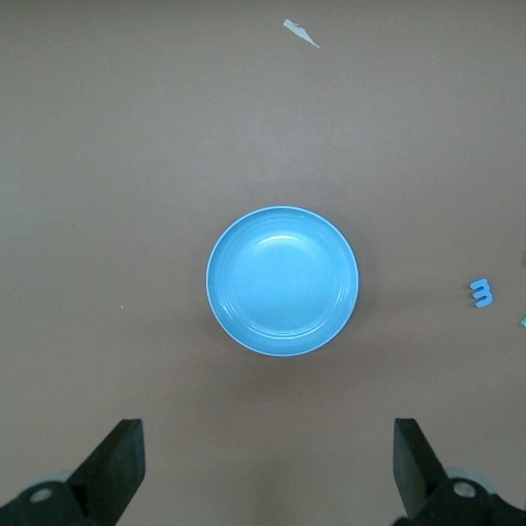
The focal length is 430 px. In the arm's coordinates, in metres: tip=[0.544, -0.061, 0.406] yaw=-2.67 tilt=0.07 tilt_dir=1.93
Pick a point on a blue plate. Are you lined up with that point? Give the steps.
Blue plate: at (283, 278)
Where the gripper would land: (291, 266)
Offset right in the picture ≈ -0.012 m
Offset up in the picture ≈ -0.016 m
Picture right, in the arm's axes = (cos(yaw), sin(yaw)) = (cos(-2.67), sin(-2.67)) = (-0.891, -0.454)
Picture up, in the arm's axes = (-sin(yaw), cos(yaw)) = (0.454, -0.891)
Move = offset right × picture right + offset up × picture up = -0.012 × (-0.891, -0.454) + (-0.016) × (0.454, -0.891) = (0.003, 0.020) m
Goal = tip + move = (0.544, -0.061) + (0.003, 0.020) = (0.547, -0.041) m
Length of the move = √(0.003² + 0.020²) = 0.02022 m
Lined up (within 0.02 m)? 0.02022 ≥ 0.02, so no
